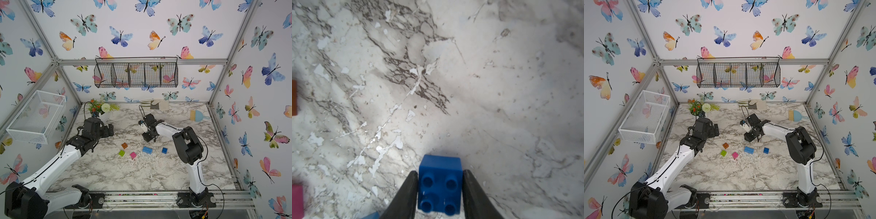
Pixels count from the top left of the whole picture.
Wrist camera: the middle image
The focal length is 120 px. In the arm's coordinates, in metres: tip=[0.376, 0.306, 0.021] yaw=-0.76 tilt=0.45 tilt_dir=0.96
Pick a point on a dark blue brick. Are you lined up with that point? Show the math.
Dark blue brick: pixel (440, 189)
Where the gripper would land: (437, 179)
Offset right in the image ≈ 0.002 m
Offset up in the image ≈ -0.001 m
Image right, in the arm's axes = (cos(yaw), sin(yaw)) = (cos(-0.76), sin(-0.76)) = (0.725, -0.689)
Image up, in the arm's axes = (-sin(yaw), cos(yaw)) = (0.689, 0.725)
Move = offset right * image right + offset up * image up = 0.002 * (0.725, -0.689) + (-0.001) * (0.689, 0.725) = (0.001, -0.002) m
Target = tip + move = (0.376, 0.306) + (0.001, -0.002) = (0.377, 0.304) m
Distance to move = sqrt(0.001^2 + (-0.002)^2) = 0.002 m
Lined up (within 0.02 m)? 0.002 < 0.02, so yes
